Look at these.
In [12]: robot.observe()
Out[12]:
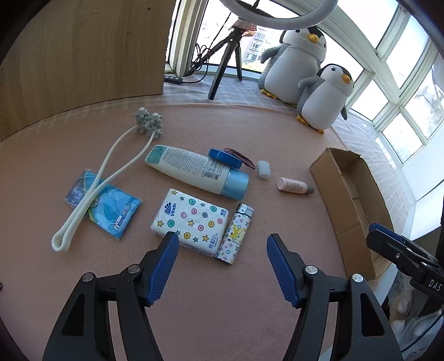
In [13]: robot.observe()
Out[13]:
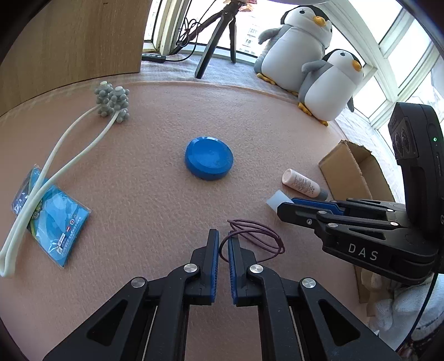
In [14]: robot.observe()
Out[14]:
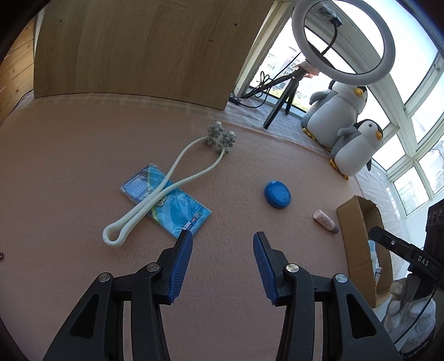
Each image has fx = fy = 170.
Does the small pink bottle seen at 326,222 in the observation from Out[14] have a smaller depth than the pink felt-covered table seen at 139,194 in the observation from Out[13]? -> no
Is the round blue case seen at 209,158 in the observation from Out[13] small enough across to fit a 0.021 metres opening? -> no
